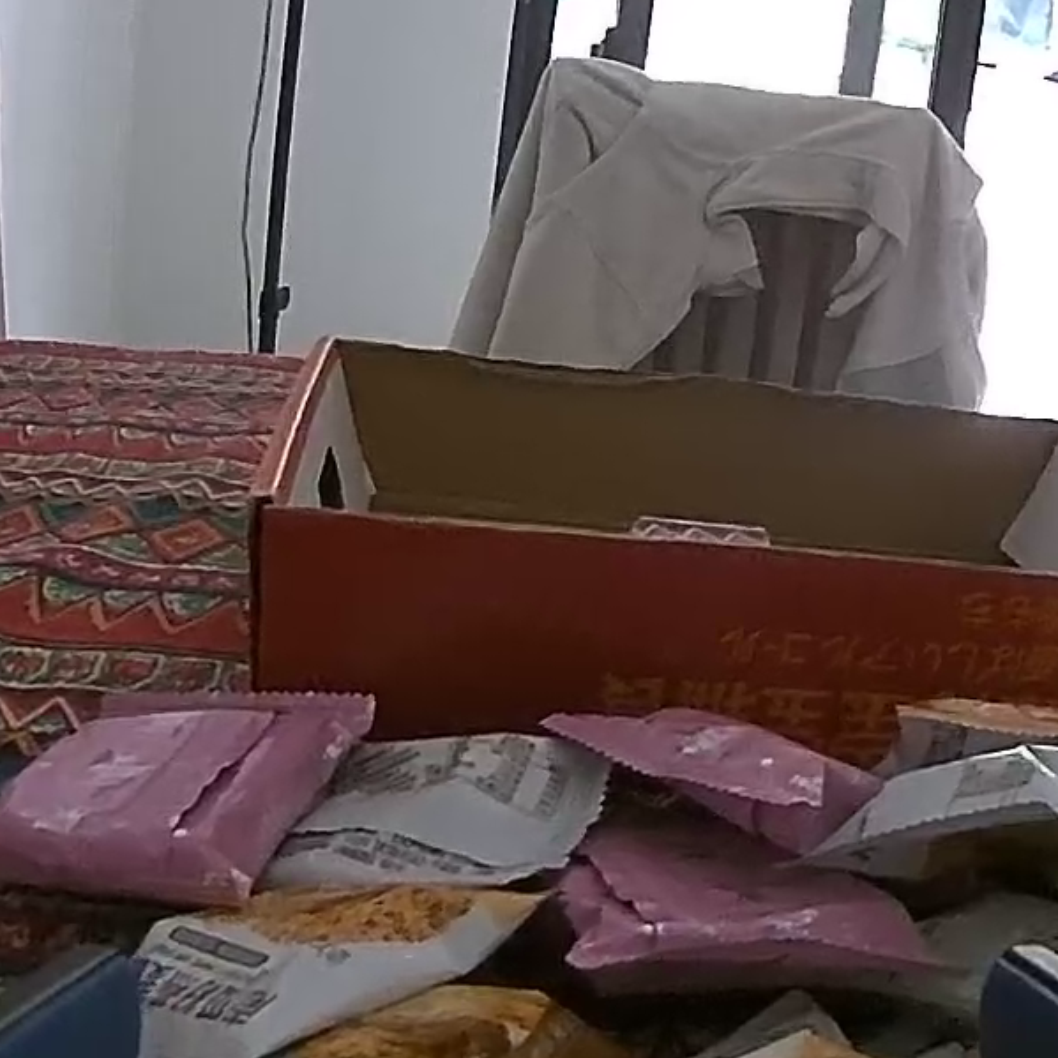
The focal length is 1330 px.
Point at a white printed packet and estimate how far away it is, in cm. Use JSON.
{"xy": [490, 809], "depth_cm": 28.5}
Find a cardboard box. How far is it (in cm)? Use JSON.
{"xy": [451, 562], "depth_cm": 31.9}
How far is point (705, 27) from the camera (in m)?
2.104
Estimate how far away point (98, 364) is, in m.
0.739
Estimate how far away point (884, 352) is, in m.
1.355
